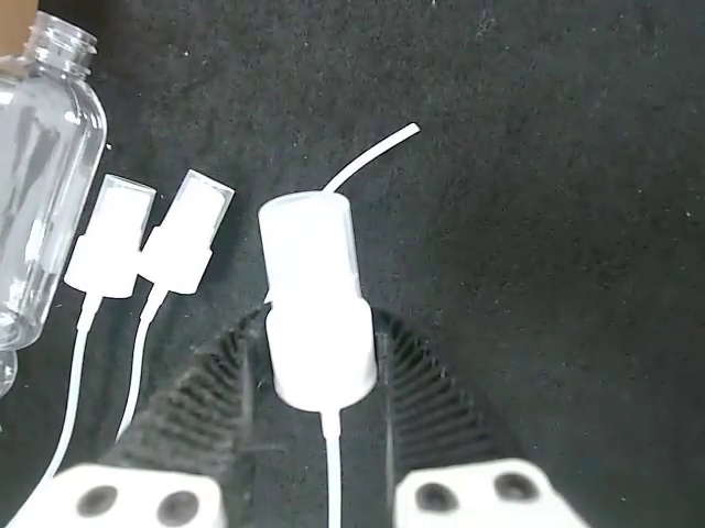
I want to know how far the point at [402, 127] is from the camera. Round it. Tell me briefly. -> Its depth is about 7 in.
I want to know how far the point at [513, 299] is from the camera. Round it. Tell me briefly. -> Its depth is about 7 in.
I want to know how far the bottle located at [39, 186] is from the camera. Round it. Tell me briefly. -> Its depth is about 6 in.
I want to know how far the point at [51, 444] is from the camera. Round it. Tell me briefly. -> Its depth is about 8 in.
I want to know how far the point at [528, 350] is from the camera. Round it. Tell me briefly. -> Its depth is about 7 in.
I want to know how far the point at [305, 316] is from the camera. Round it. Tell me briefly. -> Its depth is about 5 in.
